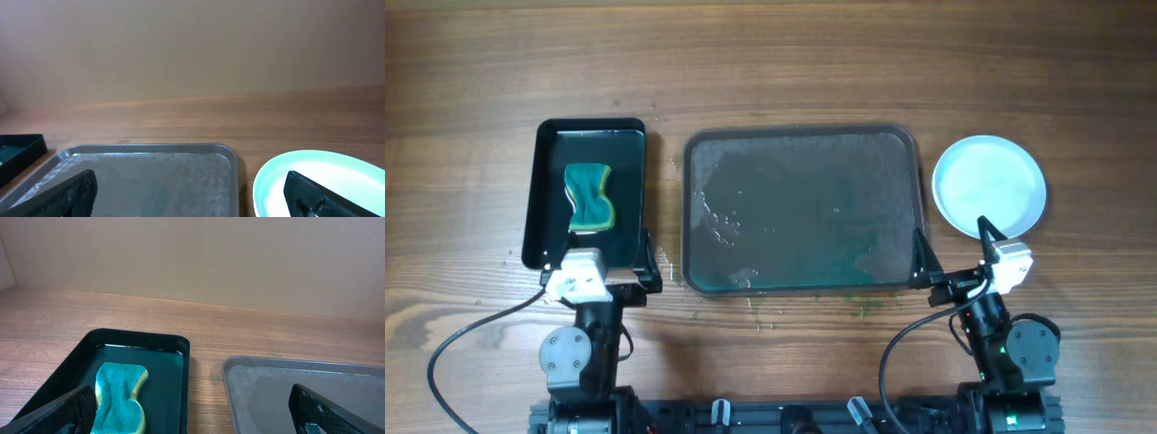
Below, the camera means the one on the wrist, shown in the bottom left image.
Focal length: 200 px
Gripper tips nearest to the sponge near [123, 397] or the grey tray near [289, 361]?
sponge

